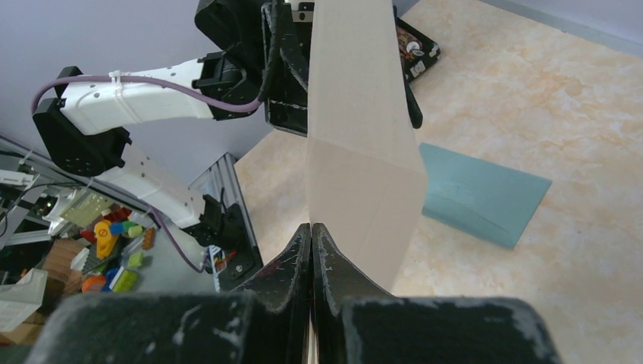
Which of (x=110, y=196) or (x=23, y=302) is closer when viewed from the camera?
(x=110, y=196)

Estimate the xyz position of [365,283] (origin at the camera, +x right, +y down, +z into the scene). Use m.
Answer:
(0.011, 0.025, 0.081)

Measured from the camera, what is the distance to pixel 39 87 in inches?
27.07

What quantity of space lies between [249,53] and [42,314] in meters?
2.92

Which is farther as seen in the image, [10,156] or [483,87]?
[10,156]

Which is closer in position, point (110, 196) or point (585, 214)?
point (585, 214)

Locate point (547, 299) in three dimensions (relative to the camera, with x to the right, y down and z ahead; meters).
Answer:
(0.280, 0.143, 0.402)

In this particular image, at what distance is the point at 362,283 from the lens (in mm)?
81

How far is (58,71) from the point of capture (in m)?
0.68

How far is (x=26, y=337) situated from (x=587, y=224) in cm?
324.8

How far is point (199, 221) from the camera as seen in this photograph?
0.64m

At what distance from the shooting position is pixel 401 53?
705 millimetres

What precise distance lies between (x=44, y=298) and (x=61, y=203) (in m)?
1.76

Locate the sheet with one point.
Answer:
[365,152]

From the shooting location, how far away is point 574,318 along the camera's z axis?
379 mm

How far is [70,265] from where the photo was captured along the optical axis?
8.474ft

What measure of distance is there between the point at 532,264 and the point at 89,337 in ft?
1.66

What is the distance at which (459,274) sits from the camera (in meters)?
0.47
